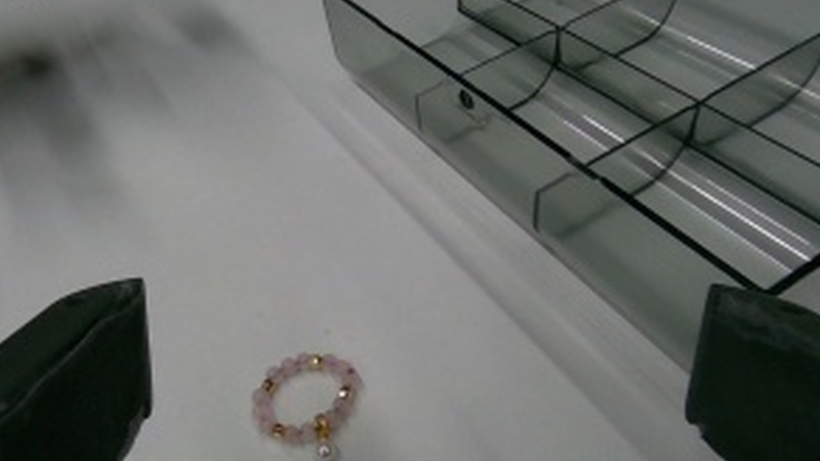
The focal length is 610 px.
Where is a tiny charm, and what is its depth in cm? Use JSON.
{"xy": [318, 431], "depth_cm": 15.7}
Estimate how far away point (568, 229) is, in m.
0.163
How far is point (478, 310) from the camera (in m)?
0.175
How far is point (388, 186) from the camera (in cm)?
21.4
